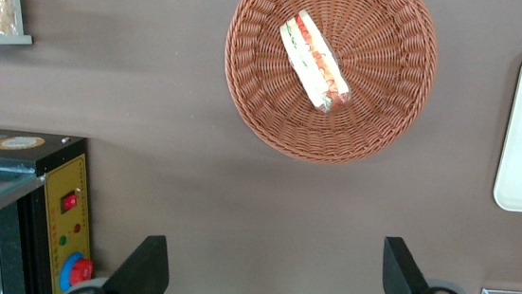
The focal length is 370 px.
Query: How much should the hand move in the plane normal to the approach direction to point right at the basket at pixel (371, 15)?
A) 4.3 inches left, then 5.8 inches down
B) 4.3 inches right, then 5.8 inches down
C) 4.3 inches left, then 5.8 inches up
D) 4.3 inches right, then 5.8 inches up
Result: D
Query: how far forward along the gripper's pointing direction is the basket at pixel (371, 15) relative to the finger tips
A) 15.7 inches
B) 25.9 inches
Result: A
